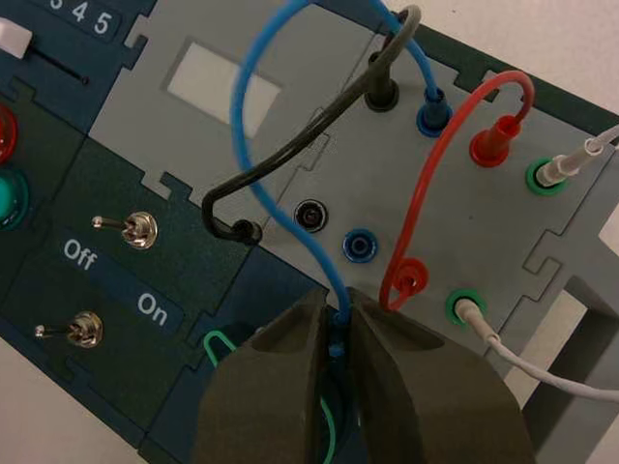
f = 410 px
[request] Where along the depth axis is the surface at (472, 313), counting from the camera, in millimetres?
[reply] 138 mm.
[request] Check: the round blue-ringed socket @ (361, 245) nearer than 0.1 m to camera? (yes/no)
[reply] No.
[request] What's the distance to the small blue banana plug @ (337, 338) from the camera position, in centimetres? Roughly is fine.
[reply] 13 cm.
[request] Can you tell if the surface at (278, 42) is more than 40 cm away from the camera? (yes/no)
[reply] No.
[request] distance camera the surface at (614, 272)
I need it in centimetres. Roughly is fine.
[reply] 14 cm.
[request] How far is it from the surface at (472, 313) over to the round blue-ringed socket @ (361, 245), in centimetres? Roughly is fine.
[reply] 5 cm.
